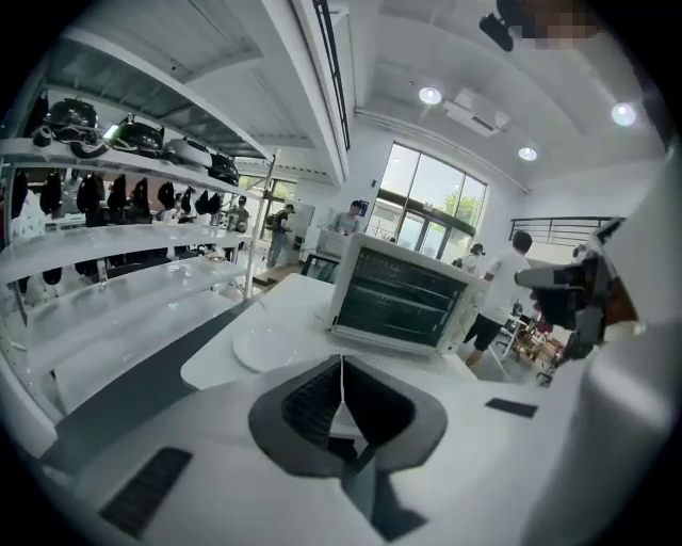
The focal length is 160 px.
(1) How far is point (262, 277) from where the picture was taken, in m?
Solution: 3.037
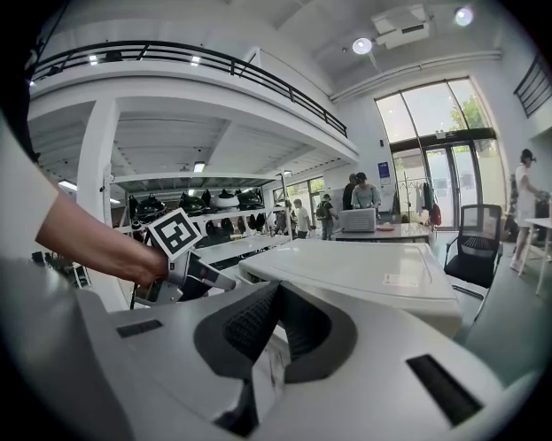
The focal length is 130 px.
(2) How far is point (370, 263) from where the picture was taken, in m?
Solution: 0.221
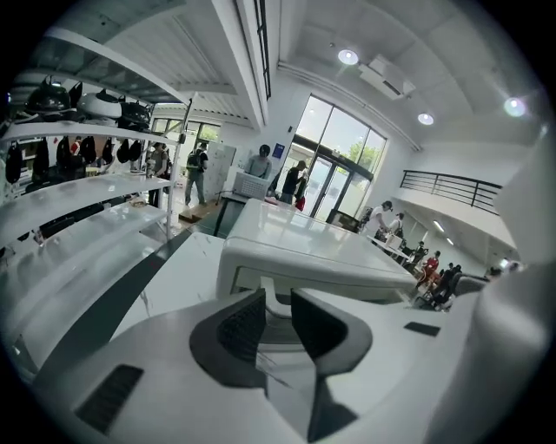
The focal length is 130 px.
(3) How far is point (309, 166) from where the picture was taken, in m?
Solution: 4.461
